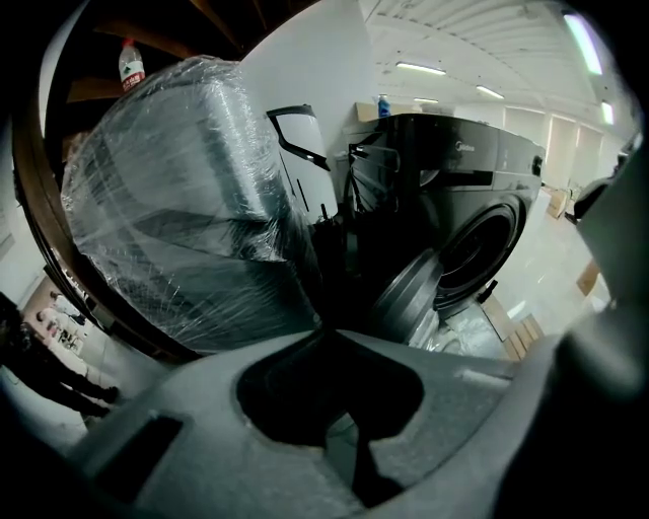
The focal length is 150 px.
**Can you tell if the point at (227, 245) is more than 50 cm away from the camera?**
no

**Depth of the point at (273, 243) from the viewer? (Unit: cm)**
That's 36.1 cm.

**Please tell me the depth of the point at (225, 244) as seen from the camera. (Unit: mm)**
284 mm from the camera.

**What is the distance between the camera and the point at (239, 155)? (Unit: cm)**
The camera is 24.7 cm from the point at (239, 155).

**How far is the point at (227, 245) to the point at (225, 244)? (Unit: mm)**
Around 5 mm, point to point.

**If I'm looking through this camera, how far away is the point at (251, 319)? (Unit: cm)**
The camera is 38.2 cm from the point at (251, 319).

